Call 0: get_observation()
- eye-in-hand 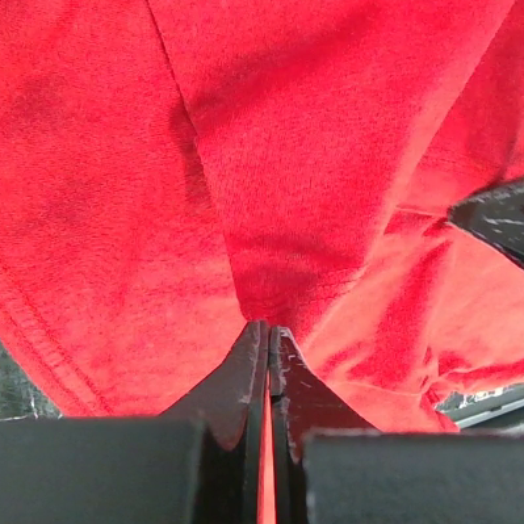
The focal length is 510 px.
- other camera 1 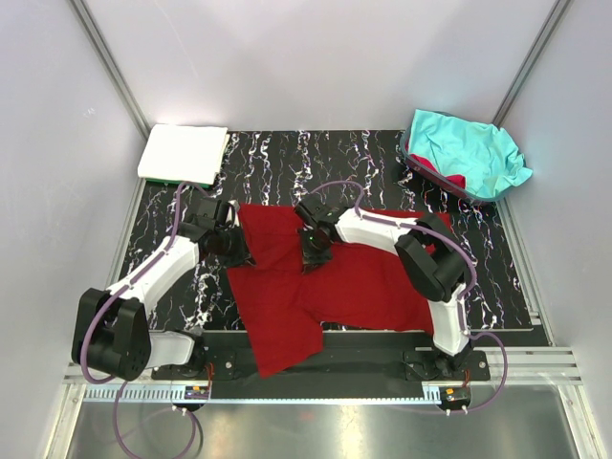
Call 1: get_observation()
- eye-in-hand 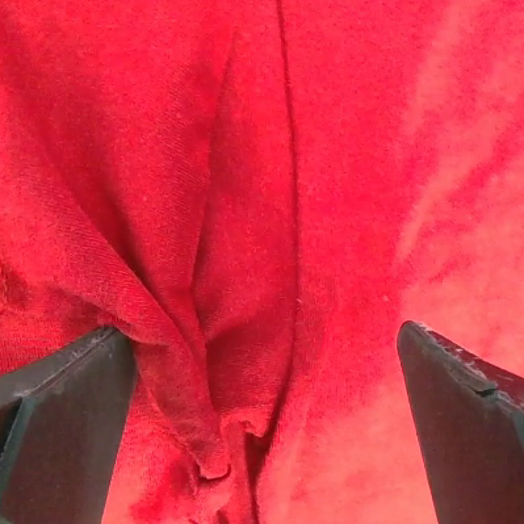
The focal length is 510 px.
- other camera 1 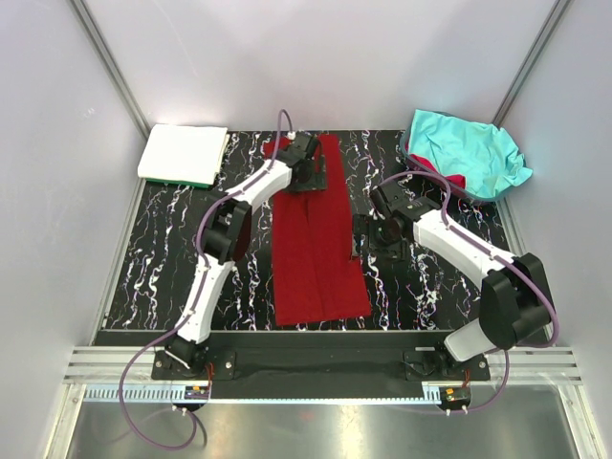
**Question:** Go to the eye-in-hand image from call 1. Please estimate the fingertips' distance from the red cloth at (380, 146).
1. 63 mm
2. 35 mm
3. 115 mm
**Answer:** 1. 63 mm

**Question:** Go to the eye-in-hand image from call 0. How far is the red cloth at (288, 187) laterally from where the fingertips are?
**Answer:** Right by 5 mm

